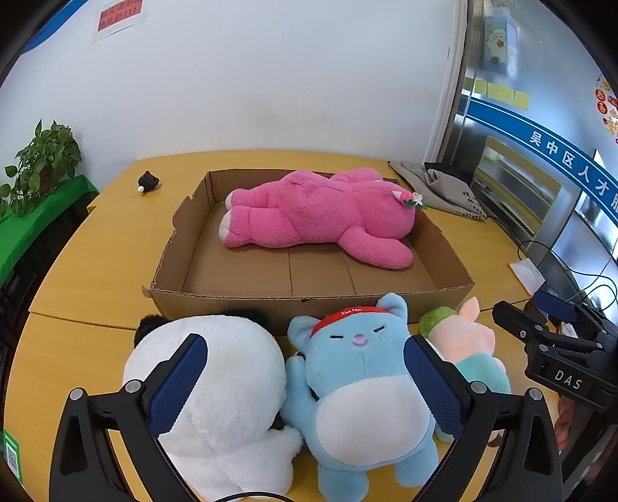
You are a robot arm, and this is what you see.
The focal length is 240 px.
A straight line from the surface at 195,445 to the white panda plush at 216,390 would be 2.0 inches long.
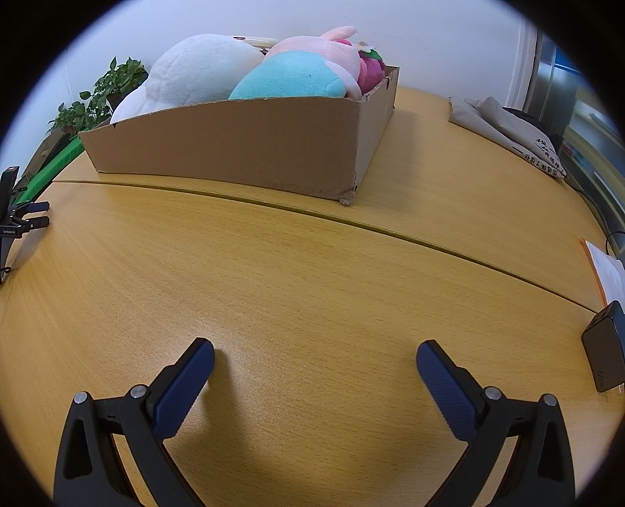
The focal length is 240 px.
A straight line from the surface at 445,148 to the box at 242,144 would be 10.4 inches long.
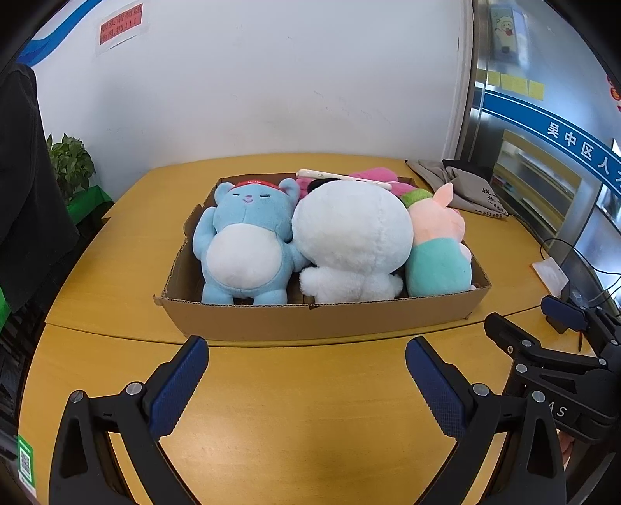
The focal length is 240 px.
A straight line from the yellow table at 295,408 to the cardboard box at 322,322 would be 4.2 inches long.
